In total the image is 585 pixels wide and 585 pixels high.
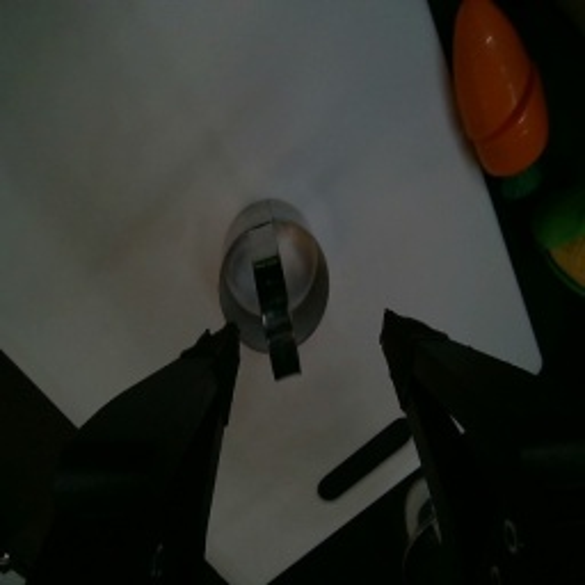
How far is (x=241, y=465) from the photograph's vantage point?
0.874 ft

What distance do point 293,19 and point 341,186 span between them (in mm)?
73

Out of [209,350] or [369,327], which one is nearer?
[209,350]

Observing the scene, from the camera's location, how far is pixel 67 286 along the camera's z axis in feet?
0.703

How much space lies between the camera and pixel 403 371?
0.128 m

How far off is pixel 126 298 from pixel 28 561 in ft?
0.605

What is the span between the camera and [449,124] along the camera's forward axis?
0.708ft

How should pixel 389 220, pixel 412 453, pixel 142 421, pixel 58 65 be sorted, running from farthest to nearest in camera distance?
pixel 412 453 → pixel 389 220 → pixel 58 65 → pixel 142 421

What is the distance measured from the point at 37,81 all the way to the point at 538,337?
0.345m

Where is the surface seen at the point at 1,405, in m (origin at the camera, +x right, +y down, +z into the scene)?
(-0.190, 0.056, 0.231)

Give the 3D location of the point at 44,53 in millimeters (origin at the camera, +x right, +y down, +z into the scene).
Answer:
(-127, -90, 181)

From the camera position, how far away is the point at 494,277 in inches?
9.82

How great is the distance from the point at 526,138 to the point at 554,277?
0.351 feet

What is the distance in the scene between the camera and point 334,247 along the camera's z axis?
0.229 metres

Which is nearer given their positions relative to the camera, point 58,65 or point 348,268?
point 58,65

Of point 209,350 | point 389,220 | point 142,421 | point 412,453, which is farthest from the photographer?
point 412,453

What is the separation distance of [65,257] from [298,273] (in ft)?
0.450

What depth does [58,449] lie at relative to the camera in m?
0.245

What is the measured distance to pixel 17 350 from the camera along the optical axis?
22.2 centimetres

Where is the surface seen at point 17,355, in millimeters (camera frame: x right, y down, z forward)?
(-174, 30, 222)

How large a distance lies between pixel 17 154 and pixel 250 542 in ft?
0.843

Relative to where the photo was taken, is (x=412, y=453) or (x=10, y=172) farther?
(x=412, y=453)

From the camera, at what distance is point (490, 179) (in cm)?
22.8
